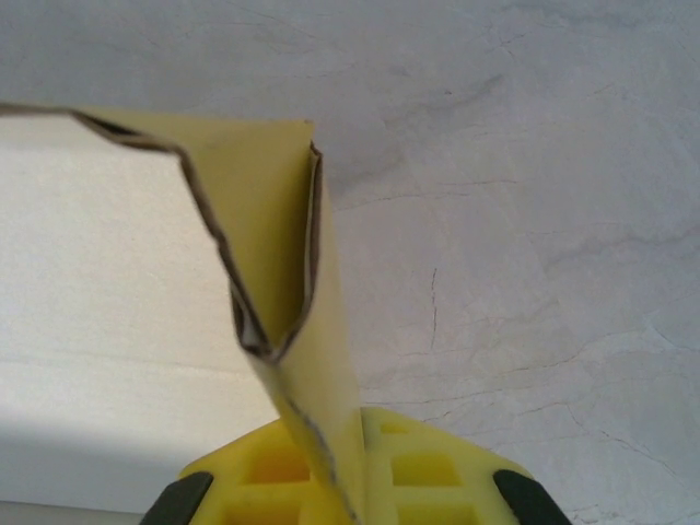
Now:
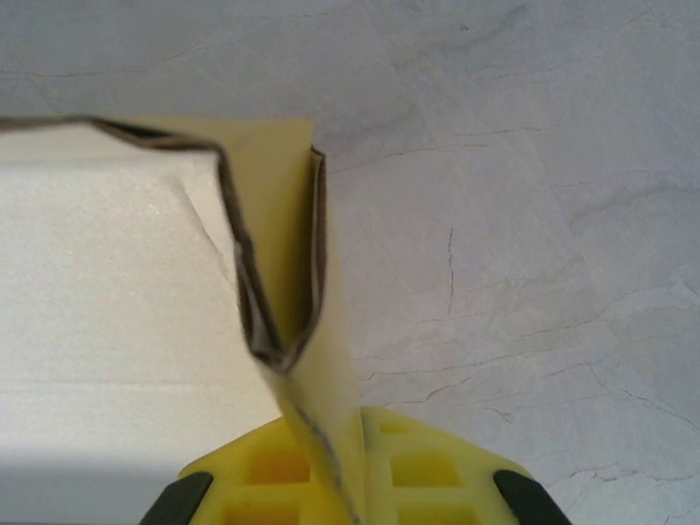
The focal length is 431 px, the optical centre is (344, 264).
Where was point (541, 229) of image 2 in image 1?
[519, 272]
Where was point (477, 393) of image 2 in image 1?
[458, 426]
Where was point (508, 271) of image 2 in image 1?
[487, 310]
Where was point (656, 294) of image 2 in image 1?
[629, 338]
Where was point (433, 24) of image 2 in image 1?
[420, 88]
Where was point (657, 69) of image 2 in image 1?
[620, 134]
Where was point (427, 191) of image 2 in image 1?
[412, 233]
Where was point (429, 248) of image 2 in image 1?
[414, 286]
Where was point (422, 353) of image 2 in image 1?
[406, 385]
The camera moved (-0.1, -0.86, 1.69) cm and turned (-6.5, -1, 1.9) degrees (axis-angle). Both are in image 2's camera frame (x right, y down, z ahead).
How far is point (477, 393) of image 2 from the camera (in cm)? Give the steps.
Match in image 1: (458, 426)
Lens distortion: small
Corrected for the turn = (458, 426) rotated by (6.5, 1, -1.9) degrees = (466, 369)
Shift in y = 369 - 393 = -24 px
Pixels from centre = 369 - 264 = 105 px
Depth = (focal length · move down - pixels from centre · move ahead) / shift = (431 · (-0.86) - 105 · 1.69) / (-24) = (-370.66 - 177.45) / (-24) = -548.11 / (-24) = 22.8 cm
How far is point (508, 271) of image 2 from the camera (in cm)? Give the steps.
Match in image 1: (487, 310)
Lens distortion: small
Corrected for the turn = (487, 310) rotated by (6.5, 1, -1.9) degrees = (495, 256)
Shift in y = 256 - 271 = -15 px
Pixels from centre = 256 - 264 = -8 px
Depth = (focal length · move down - pixels from centre · move ahead) / shift = (431 · (-0.86) - (-8) · 1.69) / (-15) = (-370.66 - (-13.52)) / (-15) = -357.14 / (-15) = 23.8 cm
